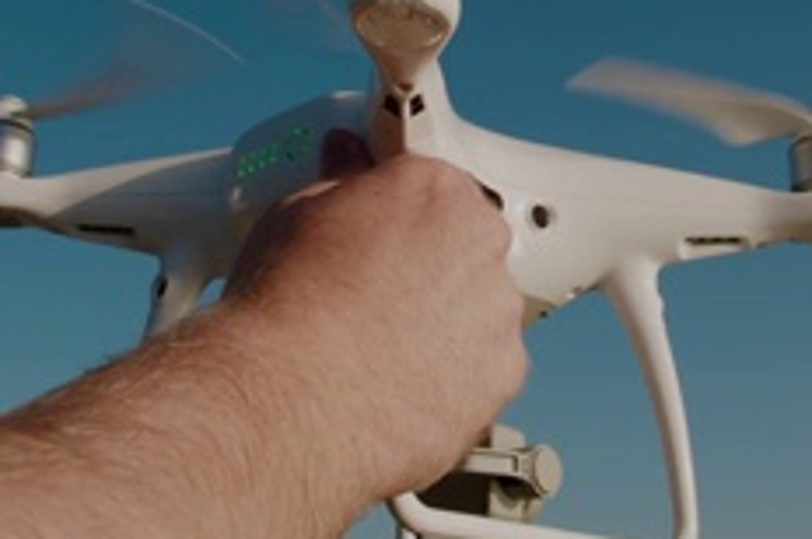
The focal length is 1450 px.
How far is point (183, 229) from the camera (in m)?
0.580
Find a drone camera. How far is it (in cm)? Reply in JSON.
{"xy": [502, 477], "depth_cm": 53.0}
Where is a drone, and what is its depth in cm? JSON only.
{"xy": [523, 176], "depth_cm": 58.7}
